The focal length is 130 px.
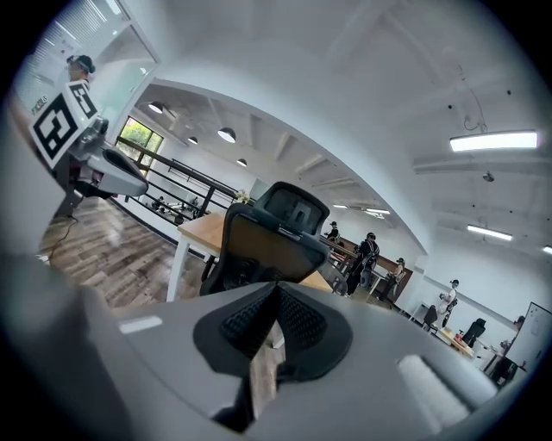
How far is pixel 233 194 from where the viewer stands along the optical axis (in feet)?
5.31

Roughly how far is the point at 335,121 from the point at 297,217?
1890 mm

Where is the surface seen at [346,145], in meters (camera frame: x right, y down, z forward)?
(1.006, -1.075, 1.621)

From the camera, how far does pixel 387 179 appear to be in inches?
71.44

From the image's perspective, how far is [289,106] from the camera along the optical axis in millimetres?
1424

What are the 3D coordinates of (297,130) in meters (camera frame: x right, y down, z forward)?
(0.271, -1.157, 1.503)

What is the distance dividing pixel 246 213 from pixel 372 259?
3008 mm

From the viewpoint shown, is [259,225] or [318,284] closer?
[259,225]

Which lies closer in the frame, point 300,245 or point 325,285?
point 300,245

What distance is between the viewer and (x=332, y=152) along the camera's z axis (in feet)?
5.31

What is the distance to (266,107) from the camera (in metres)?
1.39

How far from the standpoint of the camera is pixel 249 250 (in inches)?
23.18

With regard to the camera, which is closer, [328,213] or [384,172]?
[328,213]

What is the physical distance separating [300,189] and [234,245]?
15.08 inches

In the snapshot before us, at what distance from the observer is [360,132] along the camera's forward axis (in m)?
1.57

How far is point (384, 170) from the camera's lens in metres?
1.76

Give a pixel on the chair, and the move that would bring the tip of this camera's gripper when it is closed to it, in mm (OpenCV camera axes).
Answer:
(269, 238), offset (-26, 29, 433)

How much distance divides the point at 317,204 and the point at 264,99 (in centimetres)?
176.7
